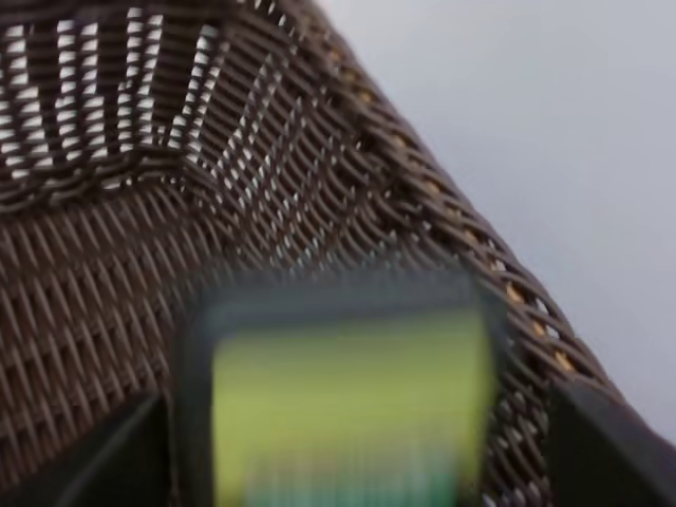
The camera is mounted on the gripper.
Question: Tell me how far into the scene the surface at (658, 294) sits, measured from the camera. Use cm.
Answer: 27.9 centimeters, roughly.

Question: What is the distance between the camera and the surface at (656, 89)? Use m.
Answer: Looks like 0.286 meters.

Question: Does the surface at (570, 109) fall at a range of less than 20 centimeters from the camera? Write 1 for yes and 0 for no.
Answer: 0

